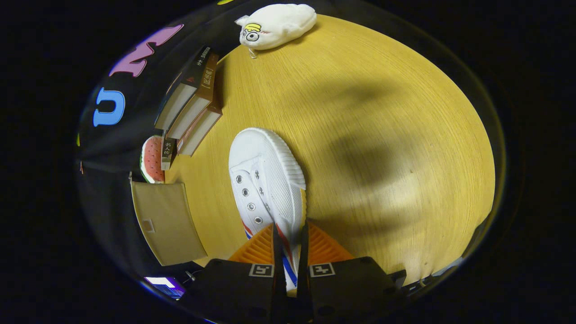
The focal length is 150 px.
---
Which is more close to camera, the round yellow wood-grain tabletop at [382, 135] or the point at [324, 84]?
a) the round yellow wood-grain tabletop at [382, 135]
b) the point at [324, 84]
a)
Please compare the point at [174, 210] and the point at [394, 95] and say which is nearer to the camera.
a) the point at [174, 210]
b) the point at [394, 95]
b)
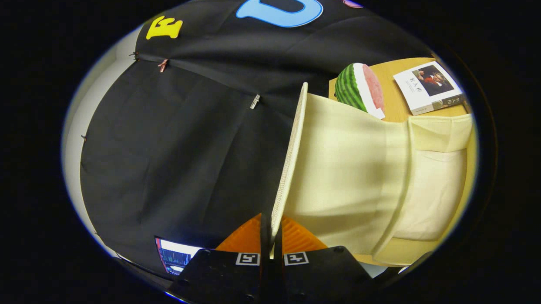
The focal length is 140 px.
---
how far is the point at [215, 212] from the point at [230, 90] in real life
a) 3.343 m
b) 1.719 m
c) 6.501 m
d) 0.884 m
d)
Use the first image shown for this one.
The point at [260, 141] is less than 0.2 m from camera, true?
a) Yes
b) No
a)
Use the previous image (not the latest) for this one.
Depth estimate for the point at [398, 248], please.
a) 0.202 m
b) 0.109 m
b)
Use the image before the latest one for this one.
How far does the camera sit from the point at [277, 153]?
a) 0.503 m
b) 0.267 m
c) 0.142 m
c)
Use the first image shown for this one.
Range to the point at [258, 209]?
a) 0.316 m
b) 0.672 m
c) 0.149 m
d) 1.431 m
c)
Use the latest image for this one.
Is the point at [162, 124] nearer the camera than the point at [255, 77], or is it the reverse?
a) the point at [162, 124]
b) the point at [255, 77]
a)
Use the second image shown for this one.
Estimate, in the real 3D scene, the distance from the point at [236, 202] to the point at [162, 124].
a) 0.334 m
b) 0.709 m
b)
